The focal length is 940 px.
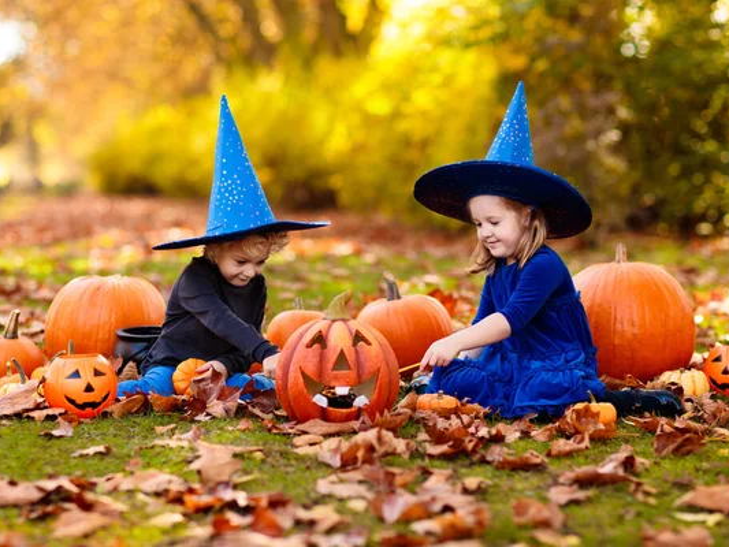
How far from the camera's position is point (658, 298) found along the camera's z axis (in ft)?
16.8

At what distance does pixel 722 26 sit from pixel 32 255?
924cm

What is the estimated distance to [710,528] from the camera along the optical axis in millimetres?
2863

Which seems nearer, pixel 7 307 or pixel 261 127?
pixel 7 307

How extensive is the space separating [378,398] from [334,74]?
1680cm

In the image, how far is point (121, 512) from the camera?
9.89ft

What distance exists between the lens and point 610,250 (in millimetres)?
11396

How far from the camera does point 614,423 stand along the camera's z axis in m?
4.04

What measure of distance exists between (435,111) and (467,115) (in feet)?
2.75

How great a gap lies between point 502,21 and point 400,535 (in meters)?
9.58

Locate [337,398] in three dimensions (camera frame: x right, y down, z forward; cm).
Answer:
(-12, 54, 411)

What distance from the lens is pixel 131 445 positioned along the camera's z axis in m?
3.79

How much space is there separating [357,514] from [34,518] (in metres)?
1.01

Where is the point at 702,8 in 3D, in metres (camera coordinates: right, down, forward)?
(4.33, -3.39, 12.07)

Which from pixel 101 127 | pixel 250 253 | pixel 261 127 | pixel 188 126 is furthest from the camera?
pixel 101 127

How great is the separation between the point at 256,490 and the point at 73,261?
8.22 m

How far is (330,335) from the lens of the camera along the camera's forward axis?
13.5 feet

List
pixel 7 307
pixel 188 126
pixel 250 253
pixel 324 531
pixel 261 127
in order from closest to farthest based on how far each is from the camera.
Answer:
pixel 324 531 < pixel 250 253 < pixel 7 307 < pixel 261 127 < pixel 188 126

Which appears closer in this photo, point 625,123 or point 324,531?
point 324,531

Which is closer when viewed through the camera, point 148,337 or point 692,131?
point 148,337

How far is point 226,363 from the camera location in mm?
4821

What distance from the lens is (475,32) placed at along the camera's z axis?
11601 millimetres

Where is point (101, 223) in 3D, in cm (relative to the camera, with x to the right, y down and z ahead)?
(-505, -96, 1814)
